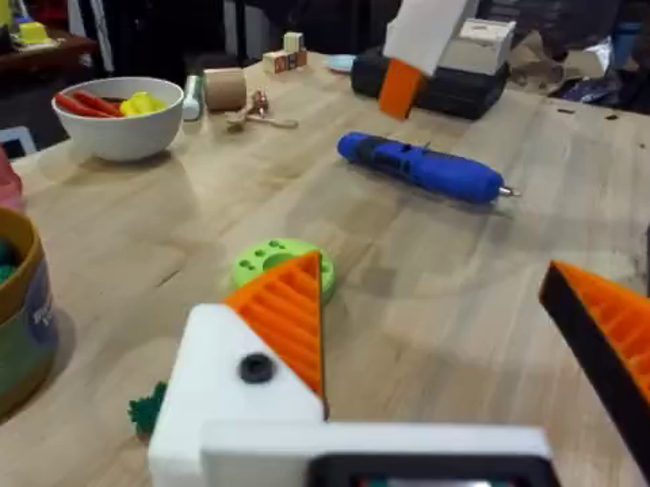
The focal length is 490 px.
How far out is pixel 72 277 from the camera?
428 mm

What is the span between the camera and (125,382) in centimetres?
34.2

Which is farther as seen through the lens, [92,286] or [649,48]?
[649,48]

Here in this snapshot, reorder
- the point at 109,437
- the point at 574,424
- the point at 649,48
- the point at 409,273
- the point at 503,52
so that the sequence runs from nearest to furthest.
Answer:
1. the point at 109,437
2. the point at 574,424
3. the point at 409,273
4. the point at 503,52
5. the point at 649,48

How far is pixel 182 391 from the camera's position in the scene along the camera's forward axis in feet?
0.391

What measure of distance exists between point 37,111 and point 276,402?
130.52 inches

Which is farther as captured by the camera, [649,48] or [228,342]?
[649,48]

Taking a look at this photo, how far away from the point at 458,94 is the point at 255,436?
745mm

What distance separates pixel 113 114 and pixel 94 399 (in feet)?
1.308

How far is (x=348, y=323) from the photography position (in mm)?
400

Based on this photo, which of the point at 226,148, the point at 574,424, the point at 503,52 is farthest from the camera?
the point at 503,52

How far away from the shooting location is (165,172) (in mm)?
594

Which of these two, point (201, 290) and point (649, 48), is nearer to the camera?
point (201, 290)

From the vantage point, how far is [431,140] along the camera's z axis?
70.8 cm

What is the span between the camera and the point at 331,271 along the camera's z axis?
42.1cm

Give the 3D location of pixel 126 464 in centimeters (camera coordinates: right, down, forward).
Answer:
(-11.9, 13.3, 29.3)

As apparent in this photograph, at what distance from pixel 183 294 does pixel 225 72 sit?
43.9 centimetres

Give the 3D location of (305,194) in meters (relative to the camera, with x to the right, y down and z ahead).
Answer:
(-0.023, -0.057, 0.565)

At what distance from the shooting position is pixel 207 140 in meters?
0.676

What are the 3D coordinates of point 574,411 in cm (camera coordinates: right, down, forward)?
(17.2, 11.6, 34.1)

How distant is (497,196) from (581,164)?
7.92 inches

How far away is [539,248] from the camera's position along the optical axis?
1.647 ft

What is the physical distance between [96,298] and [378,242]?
0.862ft
